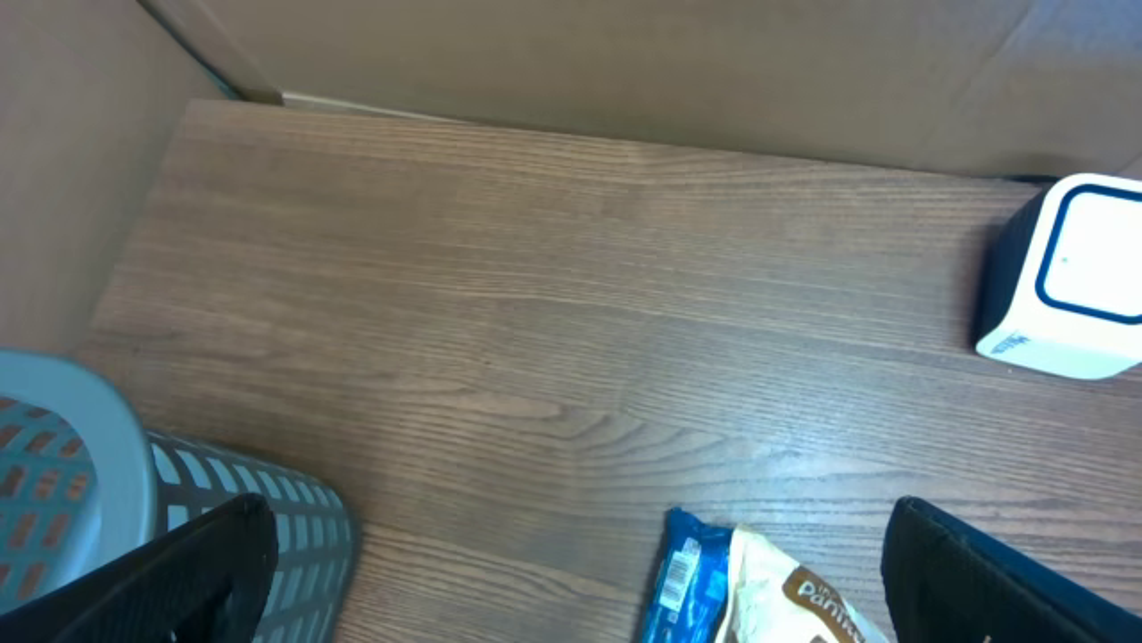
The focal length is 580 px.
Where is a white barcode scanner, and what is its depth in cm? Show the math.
Pixel: (1060, 297)
Edge pixels: (1059, 181), (1059, 374)
Apparent size = 374 - 181 = 193 px
Physical size ~ 14.0 cm
Depth = focal length * physical size / apparent size = 580 * 14.0 / 193 = 42.1 cm
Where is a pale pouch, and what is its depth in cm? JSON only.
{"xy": [787, 608], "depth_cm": 38.5}
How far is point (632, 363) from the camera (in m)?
0.483
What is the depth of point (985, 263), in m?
0.470
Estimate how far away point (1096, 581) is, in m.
0.395
